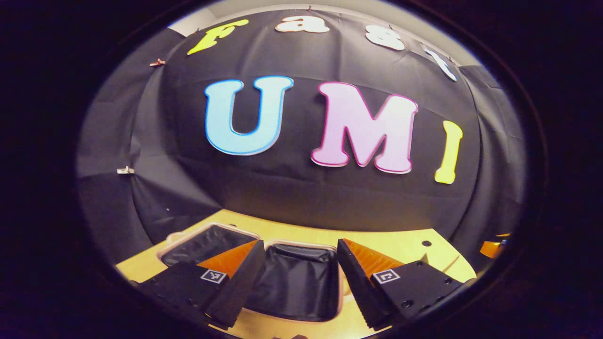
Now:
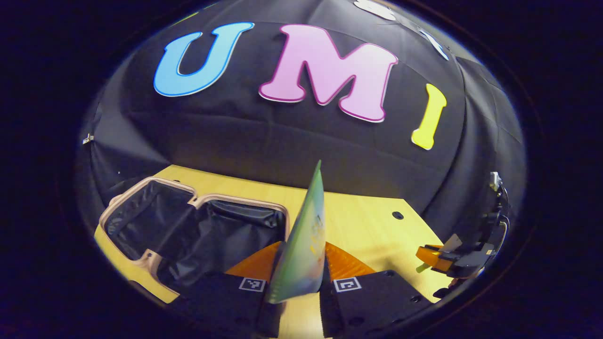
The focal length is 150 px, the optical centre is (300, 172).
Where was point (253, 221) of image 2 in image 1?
[309, 258]
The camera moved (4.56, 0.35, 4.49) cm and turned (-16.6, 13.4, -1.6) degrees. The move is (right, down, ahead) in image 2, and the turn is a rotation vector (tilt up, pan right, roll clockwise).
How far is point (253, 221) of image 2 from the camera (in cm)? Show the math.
Match in image 1: (309, 258)
Lens distortion: too large to triangulate
Depth ≈ 34.0 cm
